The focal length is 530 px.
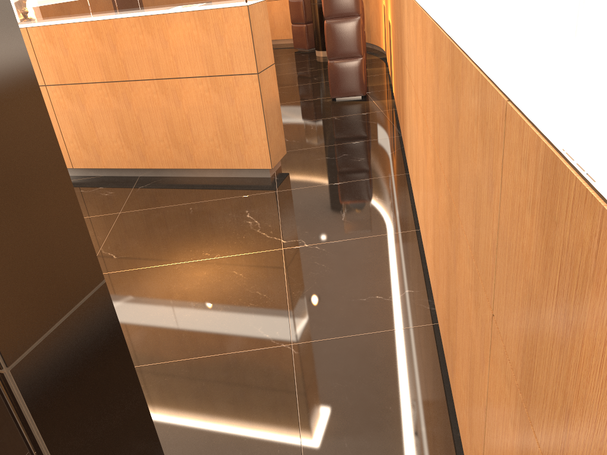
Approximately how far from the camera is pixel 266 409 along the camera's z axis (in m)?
2.30

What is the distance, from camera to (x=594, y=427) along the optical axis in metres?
0.67

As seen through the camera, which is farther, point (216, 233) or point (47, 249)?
point (216, 233)

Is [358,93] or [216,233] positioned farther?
[358,93]

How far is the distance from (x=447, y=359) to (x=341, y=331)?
24.9 inches

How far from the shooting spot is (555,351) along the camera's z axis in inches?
31.8

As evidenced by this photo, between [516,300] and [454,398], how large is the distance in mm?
1186

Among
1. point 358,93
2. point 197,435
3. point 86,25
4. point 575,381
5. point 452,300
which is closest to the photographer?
point 575,381

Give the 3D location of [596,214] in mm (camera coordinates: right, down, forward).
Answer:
(350, -15, 628)

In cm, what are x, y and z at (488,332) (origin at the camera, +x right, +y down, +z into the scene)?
(47, 26, 132)

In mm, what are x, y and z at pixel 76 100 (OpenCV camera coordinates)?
(-2118, -1184, 4897)

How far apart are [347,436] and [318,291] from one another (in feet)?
3.47

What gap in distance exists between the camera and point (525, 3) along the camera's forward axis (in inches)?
34.8

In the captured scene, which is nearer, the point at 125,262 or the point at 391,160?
the point at 125,262

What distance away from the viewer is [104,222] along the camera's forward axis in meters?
4.28

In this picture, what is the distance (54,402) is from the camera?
1.42 meters

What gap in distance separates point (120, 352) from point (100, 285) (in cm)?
25

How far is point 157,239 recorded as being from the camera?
3898 mm

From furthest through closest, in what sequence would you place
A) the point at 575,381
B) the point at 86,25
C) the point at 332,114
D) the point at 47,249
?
the point at 332,114
the point at 86,25
the point at 47,249
the point at 575,381

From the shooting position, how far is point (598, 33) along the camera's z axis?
61 centimetres

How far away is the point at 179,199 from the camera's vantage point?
454 cm

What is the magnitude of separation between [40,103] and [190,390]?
1566 millimetres

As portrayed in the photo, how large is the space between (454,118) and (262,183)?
121 inches
